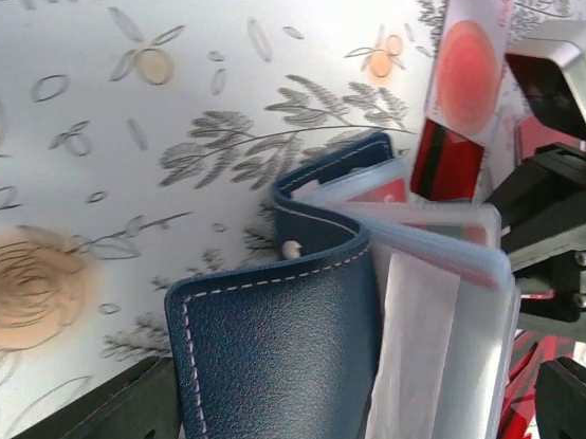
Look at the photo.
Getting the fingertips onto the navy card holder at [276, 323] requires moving 1.9 cm to the left, 0.7 cm up and 1.1 cm forward.
